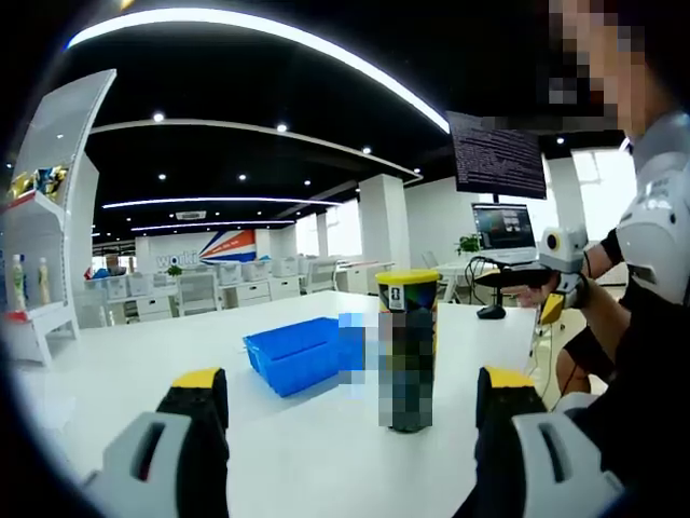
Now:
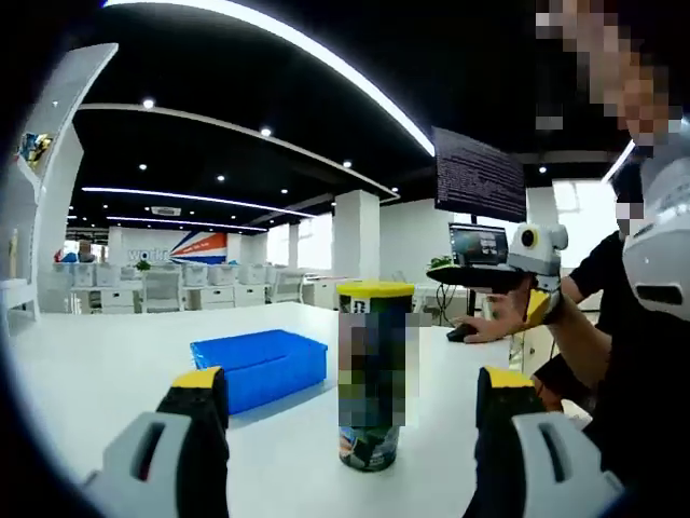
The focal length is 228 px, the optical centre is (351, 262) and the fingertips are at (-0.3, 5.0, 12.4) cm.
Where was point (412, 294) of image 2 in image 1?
[438, 278]
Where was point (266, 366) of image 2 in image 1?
[307, 353]
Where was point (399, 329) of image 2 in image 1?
[428, 308]
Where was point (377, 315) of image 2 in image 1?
[406, 301]
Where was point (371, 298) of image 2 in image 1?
[403, 285]
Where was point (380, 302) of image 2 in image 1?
[411, 288]
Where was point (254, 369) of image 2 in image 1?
[295, 357]
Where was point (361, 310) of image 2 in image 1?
[397, 295]
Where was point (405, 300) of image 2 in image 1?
[432, 285]
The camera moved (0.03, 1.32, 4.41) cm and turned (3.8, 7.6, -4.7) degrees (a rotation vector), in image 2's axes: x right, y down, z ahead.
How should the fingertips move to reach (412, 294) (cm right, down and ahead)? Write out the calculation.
Same point in image 1: (438, 278)
Lens distortion: too large to triangulate
Depth ~ 17.5 cm
Right of the camera = (x - centre x) * depth / focal length = (412 - 351) * 17.5 / 228 = 4.7 cm
Down from the camera = (y - centre y) * depth / focal length = (294 - 262) * 17.5 / 228 = 2.5 cm
From the fingertips = (right, down, depth) - fingertips = (4.7, 2.5, 17.5) - (-0.3, 5.0, 12.4) = (5.0, -2.5, 5.1) cm
Would the fingertips close on that exact spot? no
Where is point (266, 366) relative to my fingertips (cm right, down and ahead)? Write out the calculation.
Same point in image 1: (307, 353)
Lens distortion: too large to triangulate
Depth ~ 29.8 cm
Right of the camera ~ -12.7 cm
Down from the camera ~ 15.4 cm
From the fingertips = (right, down, depth) - fingertips = (-12.7, 15.4, 29.8) - (-0.3, 5.0, 12.4) = (-12.4, 10.4, 17.4) cm
Would the fingertips close on that exact spot? no
